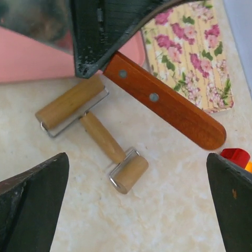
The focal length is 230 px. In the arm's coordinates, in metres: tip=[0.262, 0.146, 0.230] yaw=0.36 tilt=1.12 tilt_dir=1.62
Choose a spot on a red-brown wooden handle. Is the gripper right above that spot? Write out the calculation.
Red-brown wooden handle: pixel (163, 105)
Going straight down, the gripper lands at: (61, 161)
Gap right in the image ≈ 0.031 m
Gap up in the image ≈ 0.044 m
Image right, in the arm's axes = (cos(yaw), sin(yaw)) = (cos(0.36), sin(0.36)) = (0.936, 0.352)
Image up, in the arm's axes = (-sin(yaw), cos(yaw)) = (-0.352, 0.936)
Move = gap right × image right + gap up × image up = 0.031 × (0.936, 0.352) + 0.044 × (-0.352, 0.936) = (0.014, 0.052) m
Goal = tip + move = (0.262, 0.146) + (0.014, 0.052) = (0.276, 0.198) m
Length of the move = √(0.014² + 0.052²) = 0.054 m
Lined up (within 0.02 m)? 0.054 ≥ 0.02, so no
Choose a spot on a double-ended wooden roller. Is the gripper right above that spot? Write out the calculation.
Double-ended wooden roller: pixel (89, 126)
Going straight down, the gripper lands at: (61, 161)
Gap right in the image ≈ 0.033 m
Gap up in the image ≈ 0.051 m
Image right, in the arm's axes = (cos(yaw), sin(yaw)) = (cos(0.36), sin(0.36)) = (0.936, 0.352)
Image up, in the arm's axes = (-sin(yaw), cos(yaw)) = (-0.352, 0.936)
Move = gap right × image right + gap up × image up = 0.033 × (0.936, 0.352) + 0.051 × (-0.352, 0.936) = (0.013, 0.059) m
Goal = tip + move = (0.262, 0.146) + (0.013, 0.059) = (0.275, 0.205) m
Length of the move = √(0.013² + 0.059²) = 0.060 m
Lined up (within 0.02 m)? 0.060 ≥ 0.02, so no
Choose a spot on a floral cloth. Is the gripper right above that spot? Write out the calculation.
Floral cloth: pixel (189, 52)
Going straight down, the gripper lands at: (61, 161)
Gap right in the image ≈ 0.248 m
Gap up in the image ≈ 0.229 m
Image right, in the arm's axes = (cos(yaw), sin(yaw)) = (cos(0.36), sin(0.36)) = (0.936, 0.352)
Image up, in the arm's axes = (-sin(yaw), cos(yaw)) = (-0.352, 0.936)
Move = gap right × image right + gap up × image up = 0.248 × (0.936, 0.352) + 0.229 × (-0.352, 0.936) = (0.152, 0.302) m
Goal = tip + move = (0.262, 0.146) + (0.152, 0.302) = (0.414, 0.448) m
Length of the move = √(0.152² + 0.302²) = 0.338 m
Lined up (within 0.02 m)? 0.338 ≥ 0.02, so no
